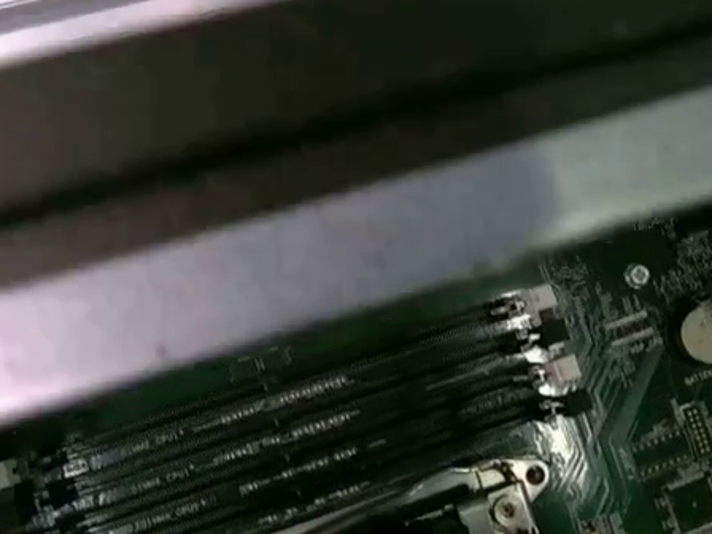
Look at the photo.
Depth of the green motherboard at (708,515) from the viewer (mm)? Approximately 187 millimeters.
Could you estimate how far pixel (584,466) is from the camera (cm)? Approximately 18.5 centimeters.
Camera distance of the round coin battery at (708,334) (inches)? Approximately 7.4 inches.
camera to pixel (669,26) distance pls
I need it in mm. Approximately 39 millimeters.
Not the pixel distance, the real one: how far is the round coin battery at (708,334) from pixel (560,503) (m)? Approximately 0.069 meters.
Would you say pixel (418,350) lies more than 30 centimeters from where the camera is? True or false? False.
